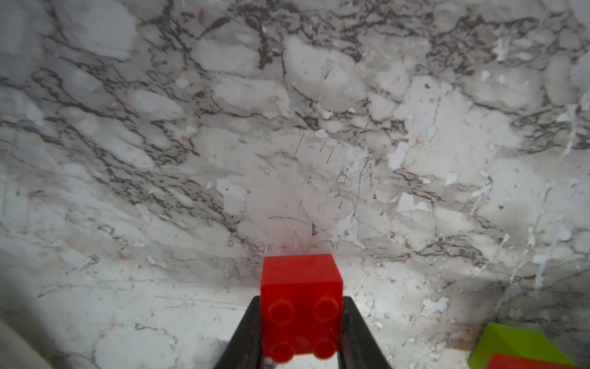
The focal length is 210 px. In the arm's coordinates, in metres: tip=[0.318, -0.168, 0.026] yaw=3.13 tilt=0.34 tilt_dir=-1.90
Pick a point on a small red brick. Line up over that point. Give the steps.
Small red brick: at (301, 288)
Going straight down, the gripper lands at: (297, 305)
Offset right in the picture ~ 0.000 m
Offset up in the picture ~ 0.018 m
Picture right, in the arm's axes = (cos(yaw), sin(yaw)) = (cos(3.13), sin(3.13)) = (-1.000, 0.012)
Picture up, in the arm's axes = (-sin(yaw), cos(yaw)) = (-0.012, -1.000)
Move = offset right * picture right + offset up * picture up = 0.000 * (-1.000, 0.012) + 0.018 * (-0.012, -1.000) = (0.000, -0.018) m
New position = tip + move = (0.318, -0.168) + (0.000, -0.018) = (0.318, -0.186) m
Length of the move = sqrt(0.000**2 + (-0.018)**2) = 0.018 m
Already lined up (within 0.02 m)? 0.018 < 0.02, so yes
